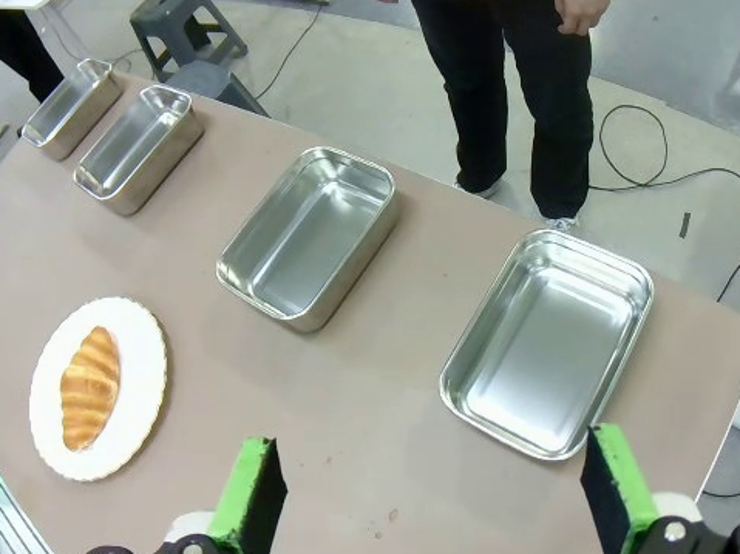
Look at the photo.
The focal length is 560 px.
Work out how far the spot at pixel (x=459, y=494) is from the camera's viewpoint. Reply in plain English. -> In this image, the depth of the spot at pixel (x=459, y=494) is roughly 447 mm.
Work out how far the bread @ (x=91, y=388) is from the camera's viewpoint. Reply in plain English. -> In this image, the depth of the bread @ (x=91, y=388) is roughly 558 mm.
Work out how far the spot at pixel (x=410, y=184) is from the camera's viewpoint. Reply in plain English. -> In this image, the depth of the spot at pixel (x=410, y=184) is roughly 607 mm.
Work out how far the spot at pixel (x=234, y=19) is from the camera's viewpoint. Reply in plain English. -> In this image, the depth of the spot at pixel (x=234, y=19) is roughly 2505 mm.
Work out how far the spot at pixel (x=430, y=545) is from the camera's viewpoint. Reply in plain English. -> In this image, the depth of the spot at pixel (x=430, y=545) is roughly 433 mm.
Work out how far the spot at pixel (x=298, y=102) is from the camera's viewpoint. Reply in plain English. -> In this image, the depth of the spot at pixel (x=298, y=102) is roughly 2073 mm.
